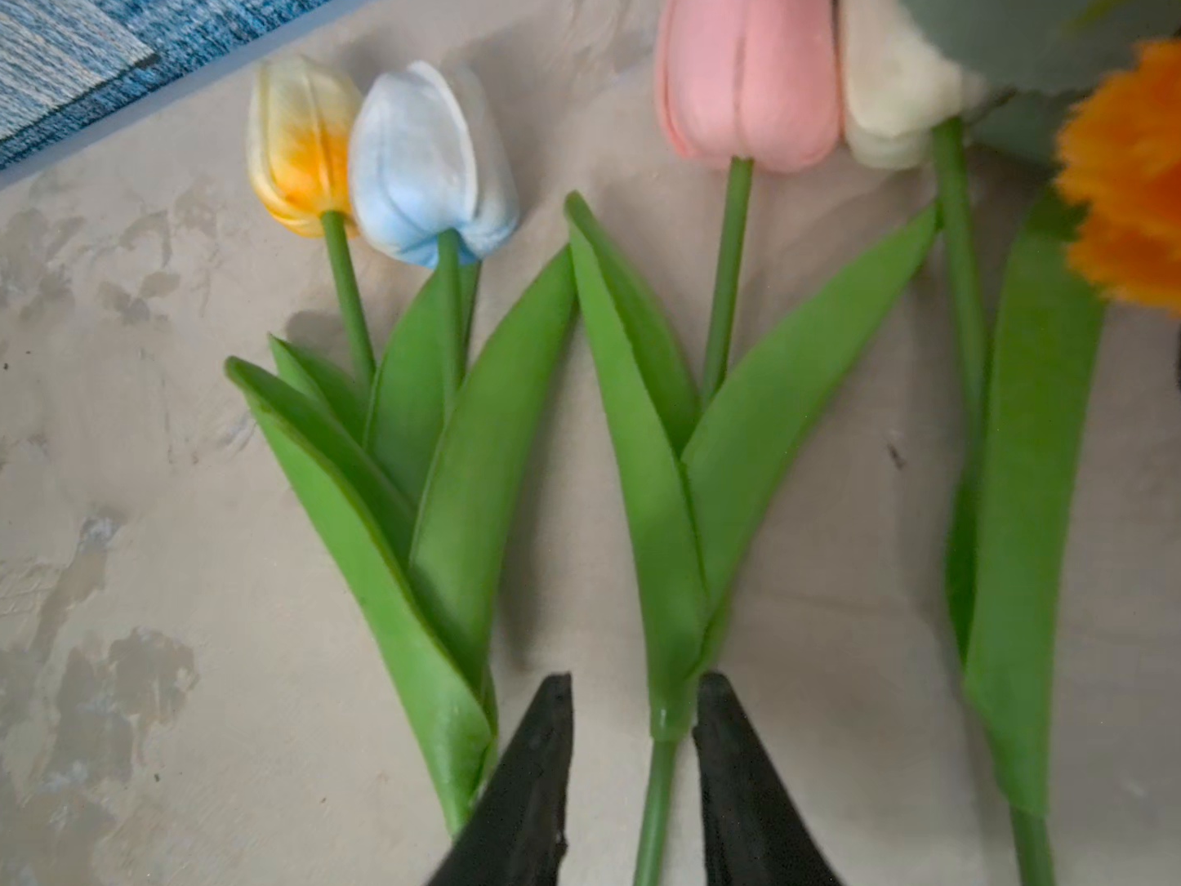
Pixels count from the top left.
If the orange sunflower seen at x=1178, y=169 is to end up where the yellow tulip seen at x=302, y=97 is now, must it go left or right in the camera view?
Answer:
Left.
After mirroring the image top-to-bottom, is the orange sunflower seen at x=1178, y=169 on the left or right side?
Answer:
Right.
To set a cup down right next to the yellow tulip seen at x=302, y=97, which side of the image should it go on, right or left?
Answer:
Left.
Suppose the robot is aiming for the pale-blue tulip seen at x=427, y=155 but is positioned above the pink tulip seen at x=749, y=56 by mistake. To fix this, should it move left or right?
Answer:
Left.
